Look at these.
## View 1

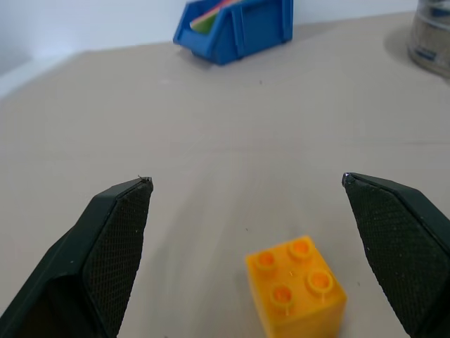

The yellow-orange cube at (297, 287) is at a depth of 0.12 m.
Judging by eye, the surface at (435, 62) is 0.30 m from the camera.
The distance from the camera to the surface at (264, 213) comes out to 0.19 m.
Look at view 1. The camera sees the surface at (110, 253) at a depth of 0.07 m.
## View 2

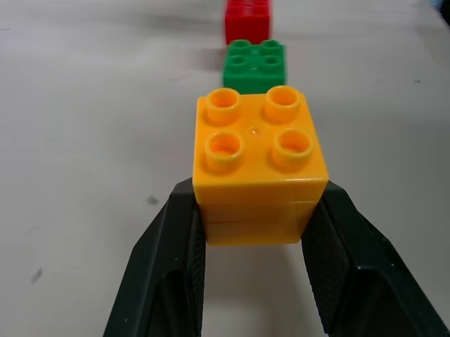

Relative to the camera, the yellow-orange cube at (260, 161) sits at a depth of 0.07 m.
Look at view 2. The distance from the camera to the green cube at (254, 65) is 0.14 m.
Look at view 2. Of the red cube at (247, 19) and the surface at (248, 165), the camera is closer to the surface at (248, 165).
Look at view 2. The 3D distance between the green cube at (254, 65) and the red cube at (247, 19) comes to 0.06 m.
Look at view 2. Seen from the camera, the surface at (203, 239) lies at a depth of 0.08 m.
